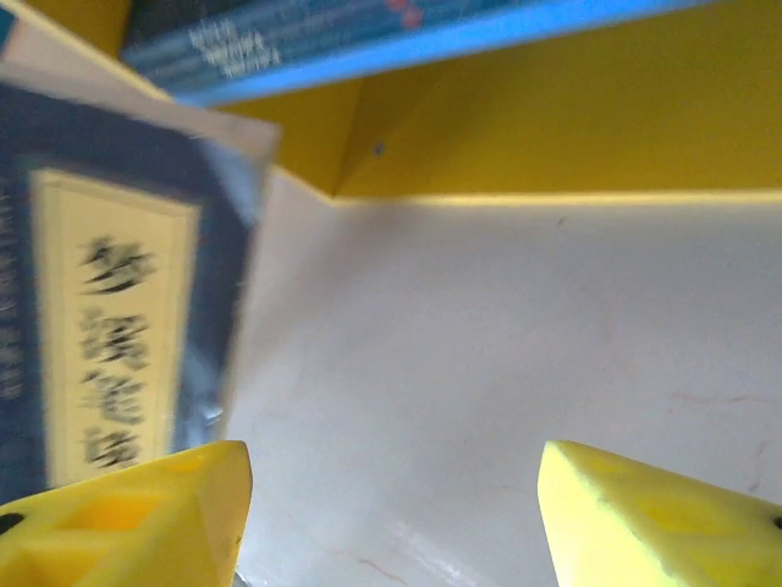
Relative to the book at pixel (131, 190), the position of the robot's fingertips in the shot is lower.
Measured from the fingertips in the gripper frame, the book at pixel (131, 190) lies 0.052 meters to the left, 0.048 meters up and 0.024 meters forward.
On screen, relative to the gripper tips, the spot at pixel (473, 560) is lower.
